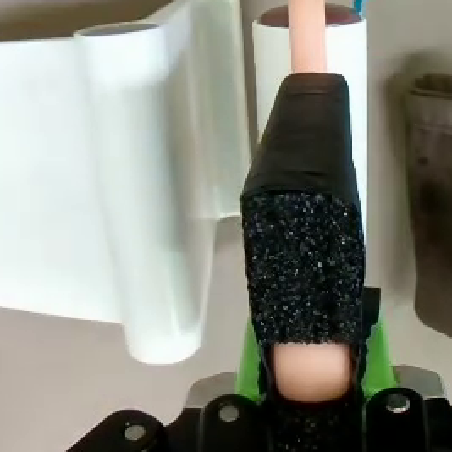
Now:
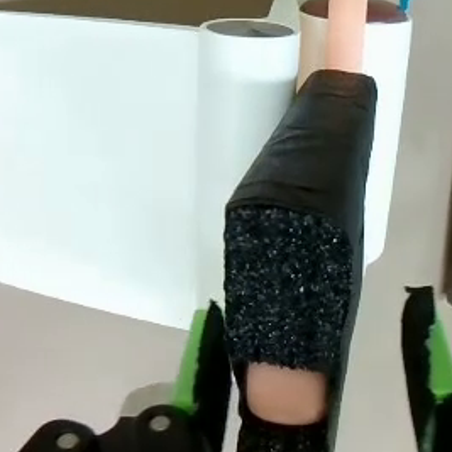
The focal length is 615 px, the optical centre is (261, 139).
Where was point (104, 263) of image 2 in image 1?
[39, 267]
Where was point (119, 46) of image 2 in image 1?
[22, 65]
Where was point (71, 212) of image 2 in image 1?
[5, 223]
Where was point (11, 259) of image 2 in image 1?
out of view
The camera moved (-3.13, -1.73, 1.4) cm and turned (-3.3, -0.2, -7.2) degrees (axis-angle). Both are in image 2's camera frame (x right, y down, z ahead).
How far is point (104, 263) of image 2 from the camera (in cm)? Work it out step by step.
Same point in image 1: (39, 267)
Lens distortion: too large to triangulate
Depth by eye ~ 19.7 cm
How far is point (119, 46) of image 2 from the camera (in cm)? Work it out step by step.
Same point in image 1: (22, 65)
Lens distortion: too large to triangulate
Depth by eye ~ 17.1 cm
